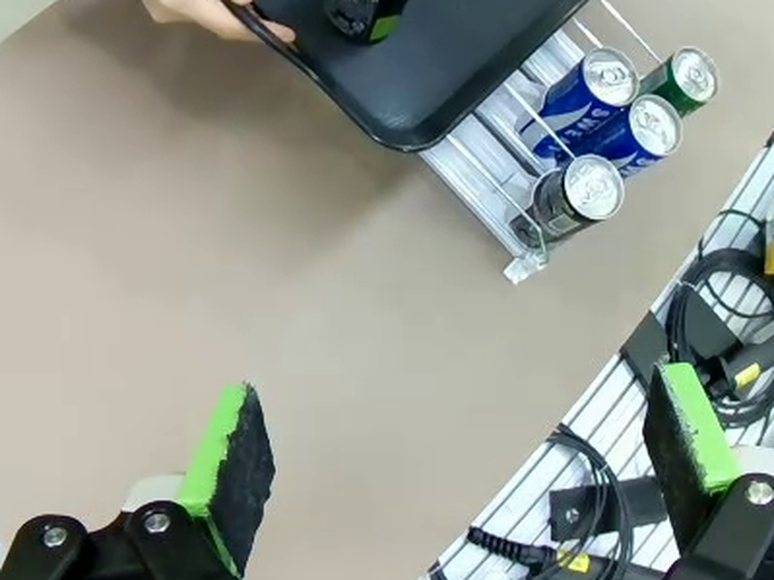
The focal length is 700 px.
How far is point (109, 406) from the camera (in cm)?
51.2
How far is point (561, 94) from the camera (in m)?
0.572
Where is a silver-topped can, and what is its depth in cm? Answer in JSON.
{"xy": [579, 196], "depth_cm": 52.2}
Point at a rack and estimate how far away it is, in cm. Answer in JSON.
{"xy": [483, 160], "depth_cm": 64.1}
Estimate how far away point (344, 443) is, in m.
0.550
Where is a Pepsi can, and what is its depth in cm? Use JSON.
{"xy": [643, 134], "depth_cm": 53.1}
